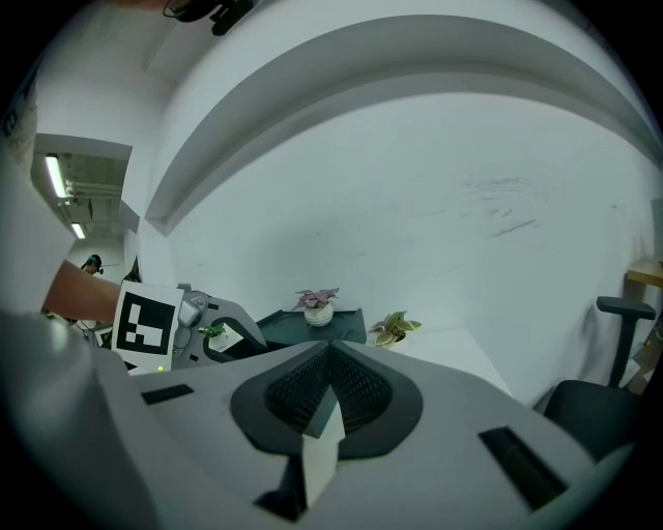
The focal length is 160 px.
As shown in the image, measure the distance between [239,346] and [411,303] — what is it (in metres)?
0.386

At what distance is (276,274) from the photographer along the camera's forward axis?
17.25 inches

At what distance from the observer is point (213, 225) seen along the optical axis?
54.3cm

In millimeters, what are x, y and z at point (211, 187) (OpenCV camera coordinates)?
(-502, -332, 537)

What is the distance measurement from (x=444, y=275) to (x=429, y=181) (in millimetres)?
201

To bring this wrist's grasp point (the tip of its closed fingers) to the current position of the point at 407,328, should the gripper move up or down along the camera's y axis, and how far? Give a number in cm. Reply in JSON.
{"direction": "down", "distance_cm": 5.4}

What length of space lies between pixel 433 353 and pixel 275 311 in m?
0.422

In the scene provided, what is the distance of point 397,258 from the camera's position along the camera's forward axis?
1.038 ft

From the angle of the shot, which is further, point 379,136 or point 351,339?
point 379,136

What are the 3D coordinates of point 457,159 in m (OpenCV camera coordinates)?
(0.276, -0.227, 0.242)

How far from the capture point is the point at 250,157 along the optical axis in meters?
0.441

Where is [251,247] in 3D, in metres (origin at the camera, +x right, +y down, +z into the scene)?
(-0.249, -0.055, 0.467)

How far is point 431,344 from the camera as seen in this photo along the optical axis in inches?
10.32

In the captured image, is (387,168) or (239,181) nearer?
(387,168)

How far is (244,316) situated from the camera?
0.669 feet

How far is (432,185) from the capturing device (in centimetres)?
27.2

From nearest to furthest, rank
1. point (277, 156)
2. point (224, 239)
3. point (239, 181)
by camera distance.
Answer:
point (277, 156)
point (239, 181)
point (224, 239)

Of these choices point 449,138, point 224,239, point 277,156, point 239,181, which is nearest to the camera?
point 449,138

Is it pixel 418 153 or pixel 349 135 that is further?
pixel 349 135

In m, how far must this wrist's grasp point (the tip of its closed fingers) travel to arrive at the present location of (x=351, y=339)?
0.186

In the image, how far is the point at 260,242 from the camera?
0.449m

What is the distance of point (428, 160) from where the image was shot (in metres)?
0.266

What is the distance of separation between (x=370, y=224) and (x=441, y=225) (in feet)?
0.497

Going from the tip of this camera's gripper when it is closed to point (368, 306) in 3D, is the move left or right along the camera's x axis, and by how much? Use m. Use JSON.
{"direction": "right", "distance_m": 0.097}

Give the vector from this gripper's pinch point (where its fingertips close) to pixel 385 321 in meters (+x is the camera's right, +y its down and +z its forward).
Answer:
(0.113, 0.053, 0.167)

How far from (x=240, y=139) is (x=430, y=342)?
864 millimetres

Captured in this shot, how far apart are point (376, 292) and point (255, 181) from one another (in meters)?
0.485
